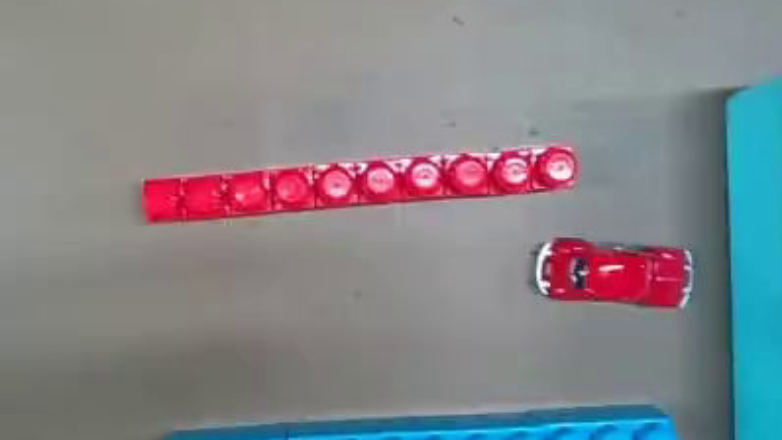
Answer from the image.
The true length of the toy car seen at (x=576, y=270), not its pixel size, is 11.1 centimeters.
